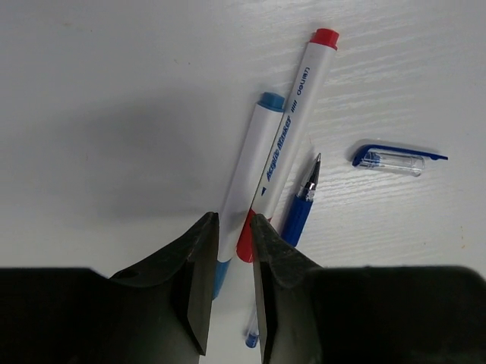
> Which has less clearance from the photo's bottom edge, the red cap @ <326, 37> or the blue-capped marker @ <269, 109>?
the blue-capped marker
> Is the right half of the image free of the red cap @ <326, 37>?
no
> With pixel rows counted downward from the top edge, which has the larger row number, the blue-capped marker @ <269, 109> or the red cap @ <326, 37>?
the blue-capped marker
